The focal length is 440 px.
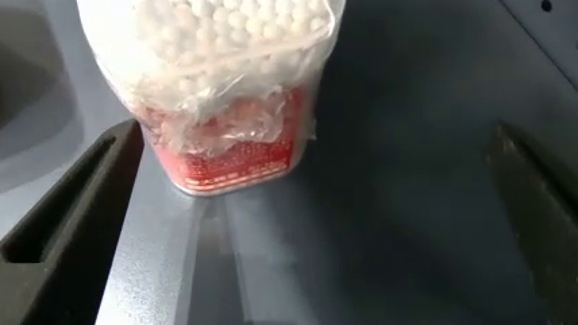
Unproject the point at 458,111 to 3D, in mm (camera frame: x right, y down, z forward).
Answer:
(69, -21, 180)

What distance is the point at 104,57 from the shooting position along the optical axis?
0.109 m

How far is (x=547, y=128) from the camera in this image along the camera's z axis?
0.182 metres

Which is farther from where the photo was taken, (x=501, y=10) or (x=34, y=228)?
(x=501, y=10)

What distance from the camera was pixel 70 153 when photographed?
16.5 centimetres

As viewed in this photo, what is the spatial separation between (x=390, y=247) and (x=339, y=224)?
2.0 centimetres

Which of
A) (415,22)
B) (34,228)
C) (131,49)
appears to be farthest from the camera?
(415,22)

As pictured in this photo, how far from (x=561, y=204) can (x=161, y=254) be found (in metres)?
0.119

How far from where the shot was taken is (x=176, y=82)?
0.106 m

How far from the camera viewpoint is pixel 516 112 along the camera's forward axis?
0.183 meters

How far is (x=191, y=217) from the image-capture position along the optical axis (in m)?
0.156

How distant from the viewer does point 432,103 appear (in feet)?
0.594

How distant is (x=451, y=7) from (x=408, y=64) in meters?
0.043

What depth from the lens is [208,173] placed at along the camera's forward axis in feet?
0.479

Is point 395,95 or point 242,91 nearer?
point 242,91

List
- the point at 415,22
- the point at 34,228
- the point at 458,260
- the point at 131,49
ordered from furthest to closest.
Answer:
the point at 415,22
the point at 458,260
the point at 131,49
the point at 34,228

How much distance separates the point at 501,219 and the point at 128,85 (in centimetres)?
13.7

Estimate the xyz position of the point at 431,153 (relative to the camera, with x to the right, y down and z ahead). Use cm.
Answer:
(5.6, -0.4, 17.2)

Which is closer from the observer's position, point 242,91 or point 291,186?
point 242,91

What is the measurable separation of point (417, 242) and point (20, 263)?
12.5cm

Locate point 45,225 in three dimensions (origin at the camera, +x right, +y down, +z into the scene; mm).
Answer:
(-48, 13, 84)

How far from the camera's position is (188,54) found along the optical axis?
0.106 metres

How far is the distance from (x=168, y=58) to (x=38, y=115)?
99 millimetres
